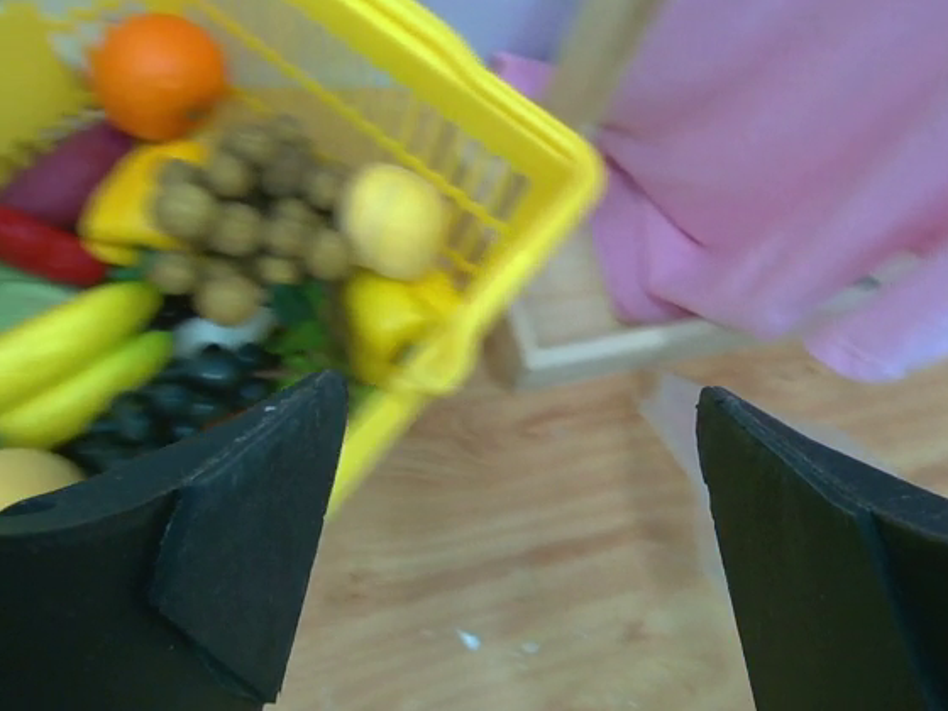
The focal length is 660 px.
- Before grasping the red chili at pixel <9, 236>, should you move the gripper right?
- No
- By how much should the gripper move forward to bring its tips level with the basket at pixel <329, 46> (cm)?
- About 25.9 centimeters, forward only.
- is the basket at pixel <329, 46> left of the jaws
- Yes
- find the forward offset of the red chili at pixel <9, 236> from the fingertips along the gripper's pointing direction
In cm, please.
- 17.0 centimeters forward.
